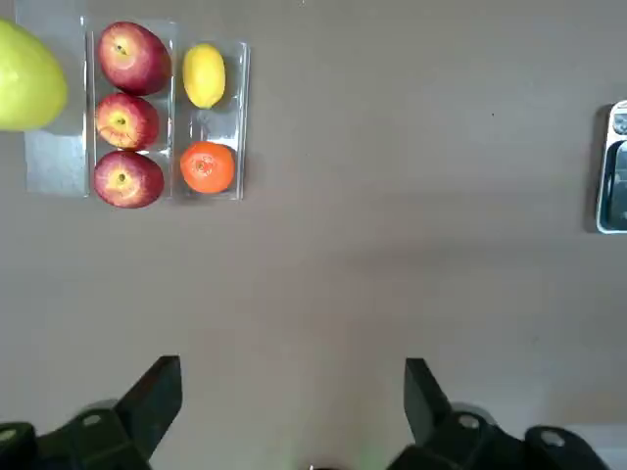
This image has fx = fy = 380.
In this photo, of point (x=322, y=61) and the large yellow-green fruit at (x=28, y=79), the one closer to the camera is the large yellow-green fruit at (x=28, y=79).
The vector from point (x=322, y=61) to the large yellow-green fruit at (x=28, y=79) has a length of thirty-seven centimetres.
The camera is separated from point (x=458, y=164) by sixty centimetres.
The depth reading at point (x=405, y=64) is fifty-seven centimetres.
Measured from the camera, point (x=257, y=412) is sixty-nine centimetres away.
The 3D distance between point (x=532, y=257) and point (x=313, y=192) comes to thirty-eight centimetres.
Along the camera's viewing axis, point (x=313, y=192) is sixty-one centimetres out.
